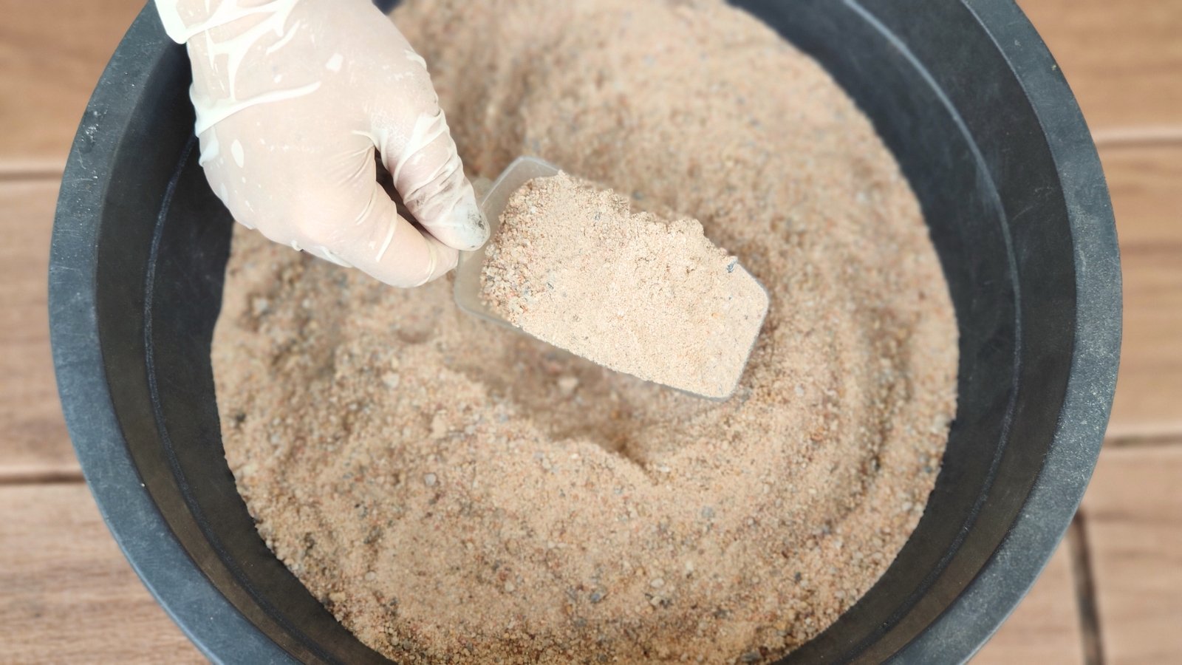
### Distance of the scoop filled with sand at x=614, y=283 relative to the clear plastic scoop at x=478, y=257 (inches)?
2.6 in

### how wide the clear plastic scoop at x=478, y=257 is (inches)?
2.9 in

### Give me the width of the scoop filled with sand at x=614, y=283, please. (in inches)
2.6 in

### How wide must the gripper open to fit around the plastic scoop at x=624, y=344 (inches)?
2.6 in

